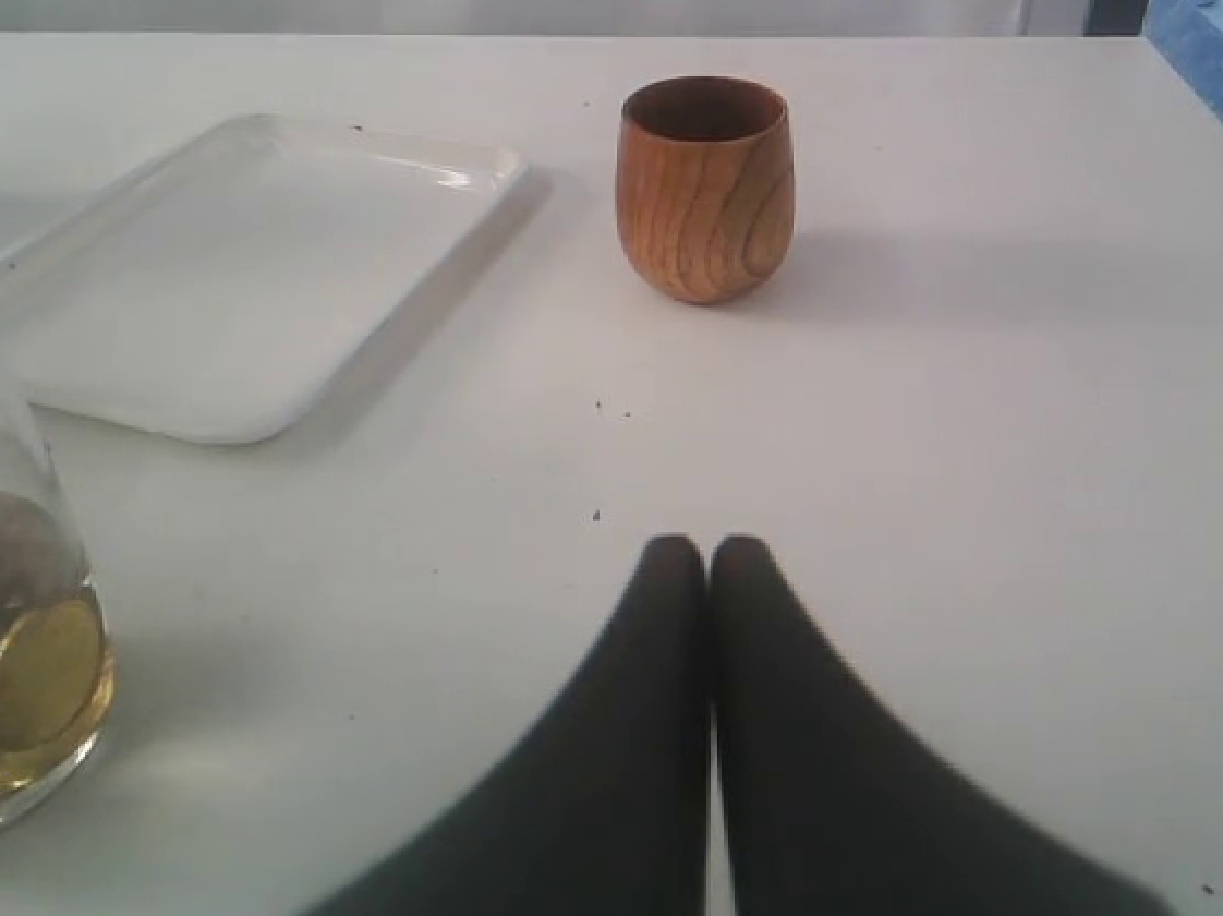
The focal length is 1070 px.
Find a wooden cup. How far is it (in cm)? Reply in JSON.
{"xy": [703, 186], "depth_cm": 40.8}
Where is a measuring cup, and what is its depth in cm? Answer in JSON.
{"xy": [29, 670], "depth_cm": 25.4}
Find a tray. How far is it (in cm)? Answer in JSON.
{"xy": [223, 275], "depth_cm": 47.1}
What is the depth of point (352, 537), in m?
0.345
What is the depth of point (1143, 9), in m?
0.727
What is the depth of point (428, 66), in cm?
67.5
